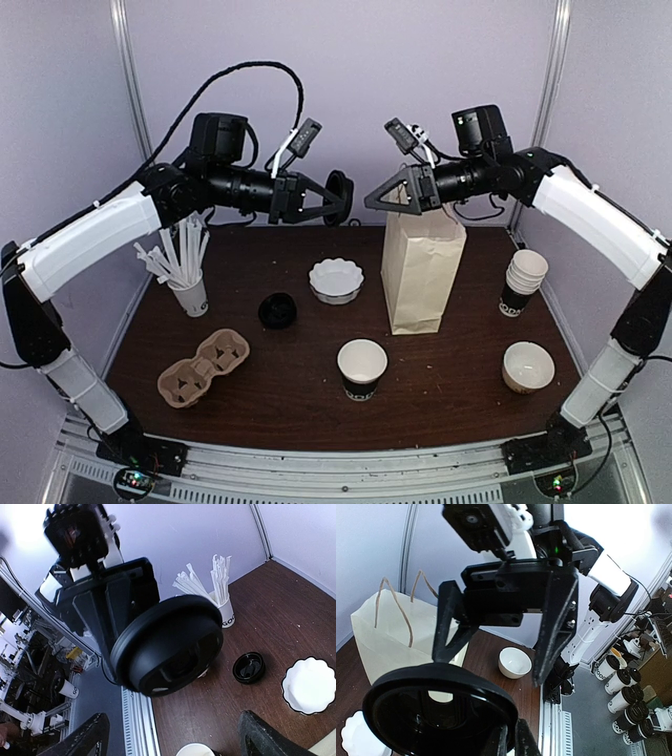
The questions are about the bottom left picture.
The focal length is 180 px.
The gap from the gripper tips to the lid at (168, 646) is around 4.6 centimeters.
